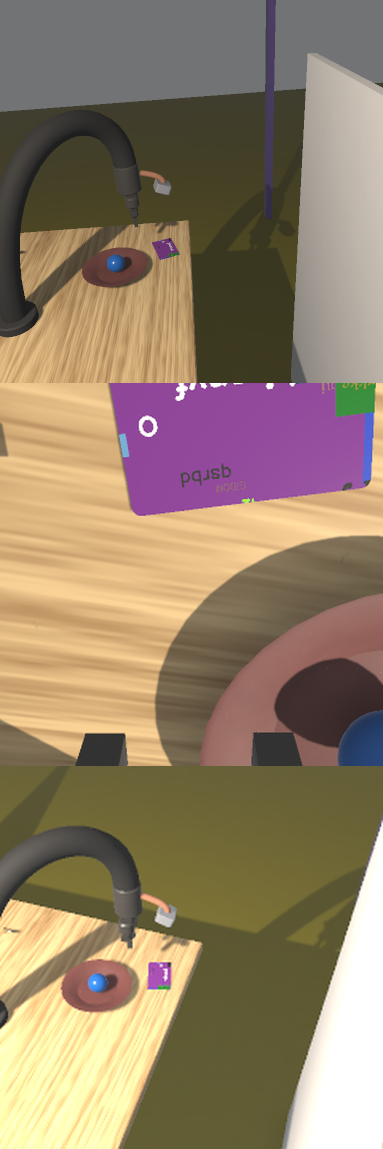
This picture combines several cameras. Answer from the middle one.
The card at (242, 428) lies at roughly 147 millimetres from the camera.
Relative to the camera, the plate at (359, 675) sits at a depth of 183 millimetres.
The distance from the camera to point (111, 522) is 158 millimetres.
